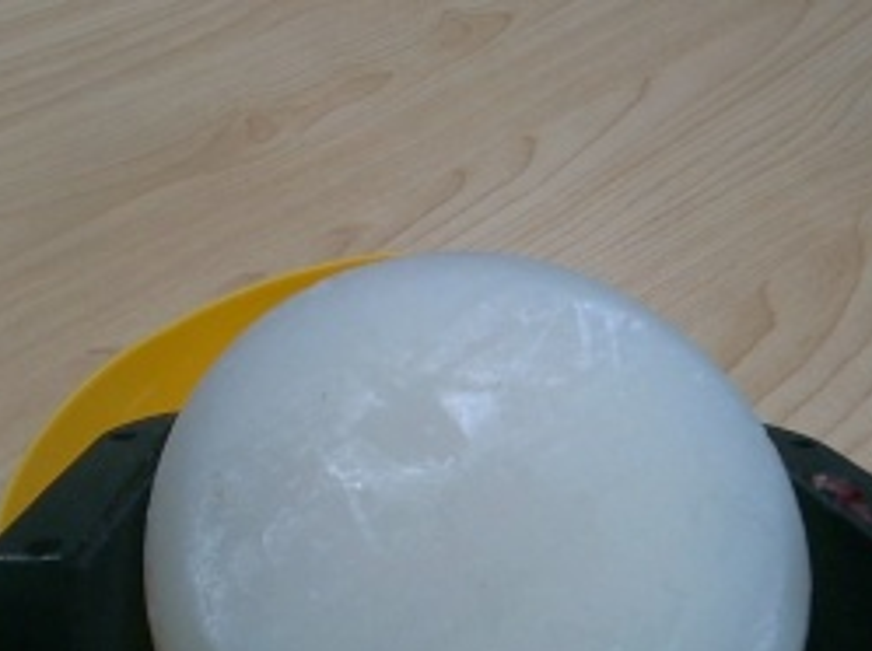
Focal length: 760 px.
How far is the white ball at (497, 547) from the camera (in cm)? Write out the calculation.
Real size ≈ 6.4 cm
Endpoints: (148, 547), (803, 547)
Size in the image = 803 − 148 = 655 px
Depth = focal length × real size / size in the image = 760 × 6.4 / 655 = 7.4 cm
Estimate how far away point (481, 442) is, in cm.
7.2
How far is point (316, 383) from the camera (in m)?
0.076
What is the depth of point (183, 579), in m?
0.072
